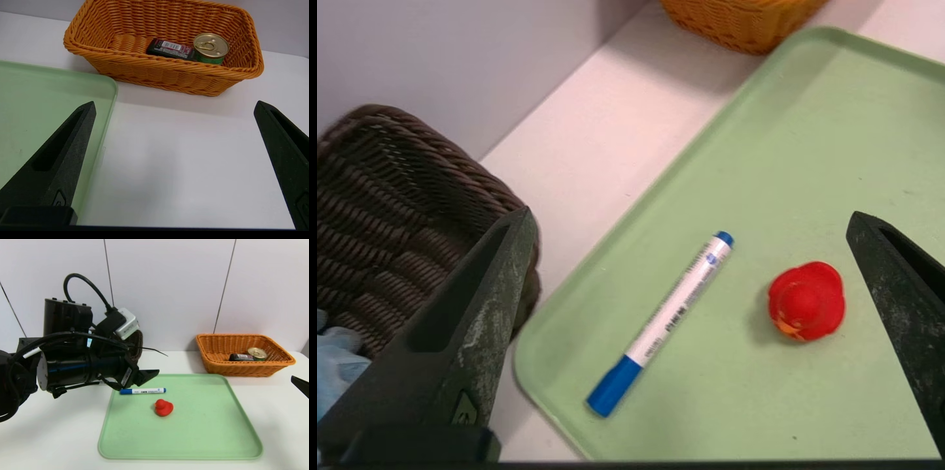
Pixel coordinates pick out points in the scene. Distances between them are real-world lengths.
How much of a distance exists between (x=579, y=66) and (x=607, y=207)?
17.3 centimetres

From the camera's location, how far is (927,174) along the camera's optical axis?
0.925ft

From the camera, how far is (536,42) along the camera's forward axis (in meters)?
0.38

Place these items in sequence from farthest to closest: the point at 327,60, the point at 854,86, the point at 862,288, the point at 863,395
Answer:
1. the point at 854,86
2. the point at 327,60
3. the point at 862,288
4. the point at 863,395

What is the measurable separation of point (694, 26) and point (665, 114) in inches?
3.76

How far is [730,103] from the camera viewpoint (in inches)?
13.57

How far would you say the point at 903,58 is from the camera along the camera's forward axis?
323mm

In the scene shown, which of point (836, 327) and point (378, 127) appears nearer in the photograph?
point (836, 327)

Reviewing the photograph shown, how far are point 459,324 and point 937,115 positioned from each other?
35.7cm

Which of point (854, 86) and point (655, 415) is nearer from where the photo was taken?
point (655, 415)

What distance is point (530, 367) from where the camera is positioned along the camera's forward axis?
29.1cm

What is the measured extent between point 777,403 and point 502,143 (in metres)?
0.33

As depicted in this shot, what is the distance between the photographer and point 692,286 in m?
0.28

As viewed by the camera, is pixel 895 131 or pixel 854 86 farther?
pixel 854 86

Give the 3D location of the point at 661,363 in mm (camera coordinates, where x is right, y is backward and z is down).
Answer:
(20, -274, 84)

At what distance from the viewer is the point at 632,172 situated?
1.157 ft

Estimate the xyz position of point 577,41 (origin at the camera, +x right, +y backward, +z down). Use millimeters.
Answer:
(-51, -411, -186)

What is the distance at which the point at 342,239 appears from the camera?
1.072 ft

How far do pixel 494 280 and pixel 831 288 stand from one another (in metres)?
0.21

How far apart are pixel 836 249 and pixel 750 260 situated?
5.8 cm

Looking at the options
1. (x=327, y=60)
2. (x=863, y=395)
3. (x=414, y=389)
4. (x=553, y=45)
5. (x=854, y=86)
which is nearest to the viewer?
(x=414, y=389)

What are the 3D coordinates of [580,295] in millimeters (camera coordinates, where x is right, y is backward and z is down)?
(-36, -311, 44)

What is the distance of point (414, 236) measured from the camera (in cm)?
36.3
